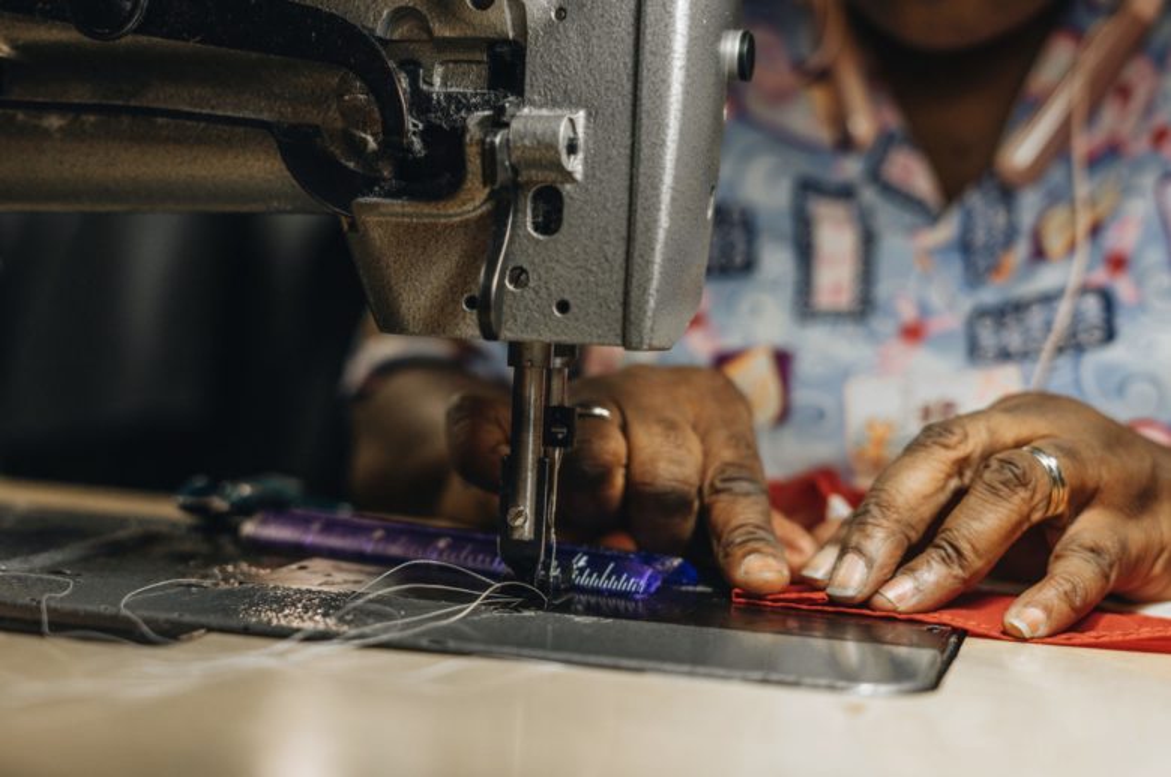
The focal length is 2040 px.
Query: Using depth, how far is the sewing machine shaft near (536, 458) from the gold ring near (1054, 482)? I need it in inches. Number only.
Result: 6.0
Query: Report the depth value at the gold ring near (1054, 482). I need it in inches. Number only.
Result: 23.3
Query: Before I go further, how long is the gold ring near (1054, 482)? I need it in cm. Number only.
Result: 2.1
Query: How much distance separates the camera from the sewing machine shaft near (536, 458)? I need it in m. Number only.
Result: 0.558
